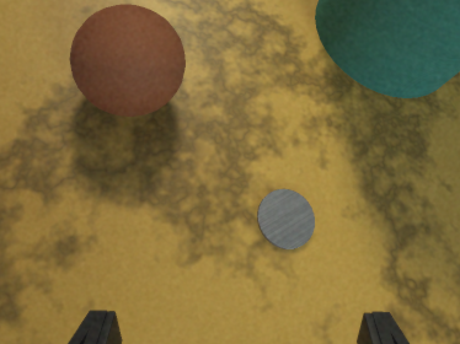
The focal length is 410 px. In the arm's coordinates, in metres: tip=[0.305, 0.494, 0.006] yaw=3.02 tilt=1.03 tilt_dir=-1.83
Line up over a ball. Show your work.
Ball: pixel (127, 60)
Where the gripper would land if lowered straight down: (212, 328)
Gap right in the image: about -0.040 m
Gap up in the image: about 0.082 m
Image right, in the arm's axes = (cos(yaw), sin(yaw)) = (cos(3.02), sin(3.02)) = (-0.993, 0.121)
Image up, in the arm's axes = (-sin(yaw), cos(yaw)) = (-0.121, -0.993)
Move = gap right * image right + gap up * image up = -0.040 * (-0.993, 0.121) + 0.082 * (-0.121, -0.993) = (0.030, -0.086) m
Target = tip + move = (0.305, 0.494) + (0.030, -0.086) = (0.335, 0.408) m
Length of the move = sqrt(0.030^2 + (-0.086)^2) = 0.091 m
Already lined up (within 0.02 m)? 0.091 >= 0.02, so no
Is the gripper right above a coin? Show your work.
Coin: pixel (285, 219)
Where the gripper would land if lowered straight down: (212, 328)
Gap right in the image: about 0.029 m
Gap up in the image: about 0.041 m
Image right, in the arm's axes = (cos(yaw), sin(yaw)) = (cos(3.02), sin(3.02)) = (-0.993, 0.121)
Image up, in the arm's axes = (-sin(yaw), cos(yaw)) = (-0.121, -0.993)
Move = gap right * image right + gap up * image up = 0.029 * (-0.993, 0.121) + 0.041 * (-0.121, -0.993) = (-0.034, -0.037) m
Target = tip + move = (0.305, 0.494) + (-0.034, -0.037) = (0.271, 0.457) m
Length of the move = sqrt((-0.034)^2 + (-0.037)^2) = 0.050 m
Lined up (within 0.02 m)? 0.050 >= 0.02, so no
